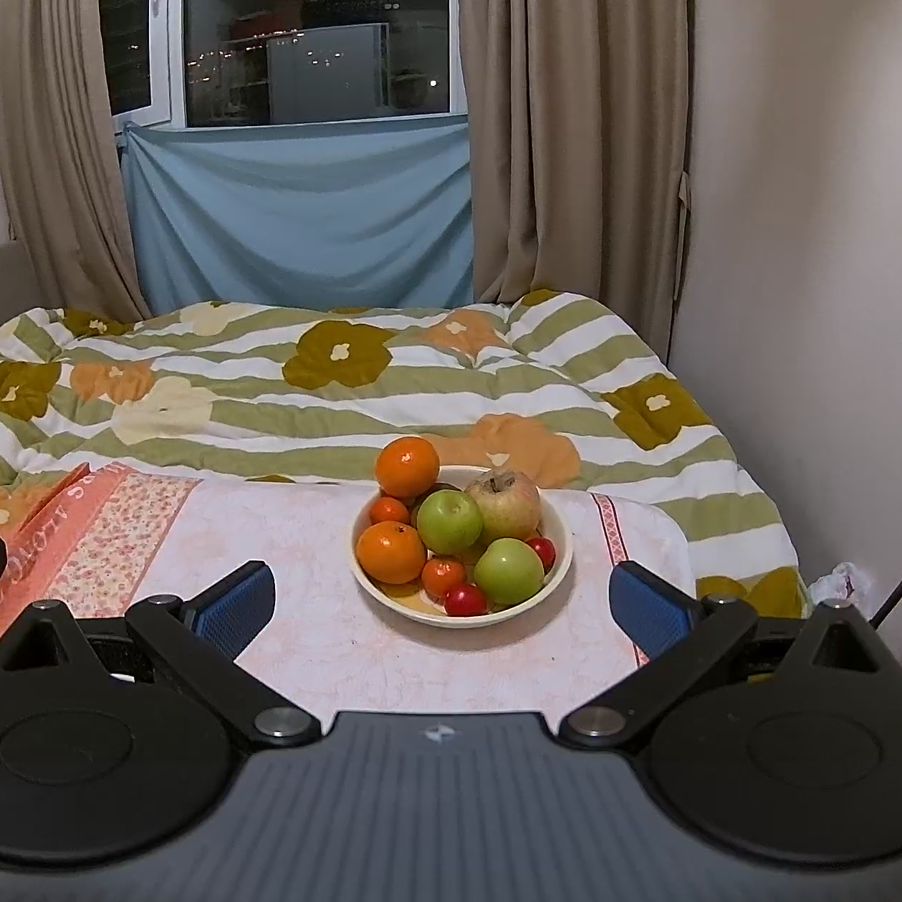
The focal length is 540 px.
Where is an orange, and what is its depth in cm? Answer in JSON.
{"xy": [392, 554], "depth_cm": 43.5}
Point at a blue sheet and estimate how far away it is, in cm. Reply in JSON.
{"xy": [332, 214], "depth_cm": 156.3}
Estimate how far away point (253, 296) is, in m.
1.684
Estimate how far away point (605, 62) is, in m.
1.140
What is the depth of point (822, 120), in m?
0.692
